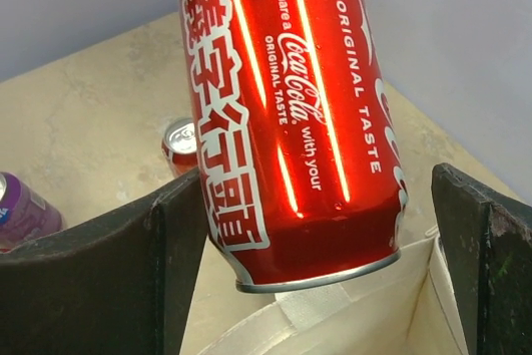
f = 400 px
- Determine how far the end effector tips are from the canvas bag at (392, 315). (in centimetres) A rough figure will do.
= 17
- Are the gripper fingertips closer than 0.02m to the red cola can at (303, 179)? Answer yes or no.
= No.
